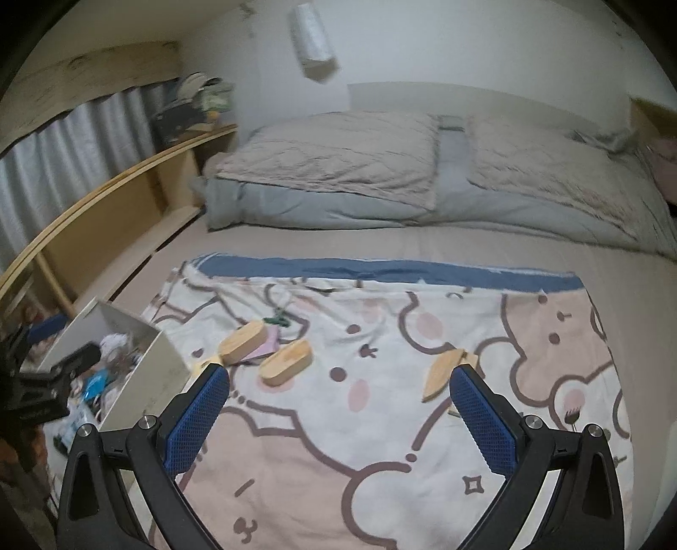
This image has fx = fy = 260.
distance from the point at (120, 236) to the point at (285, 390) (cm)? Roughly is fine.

96 centimeters

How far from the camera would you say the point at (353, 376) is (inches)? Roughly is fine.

14 inches

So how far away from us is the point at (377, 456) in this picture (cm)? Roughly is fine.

26 centimeters

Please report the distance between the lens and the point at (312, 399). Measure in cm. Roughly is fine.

34 centimeters

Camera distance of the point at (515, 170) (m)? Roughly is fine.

0.57 meters

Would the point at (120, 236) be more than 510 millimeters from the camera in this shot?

yes

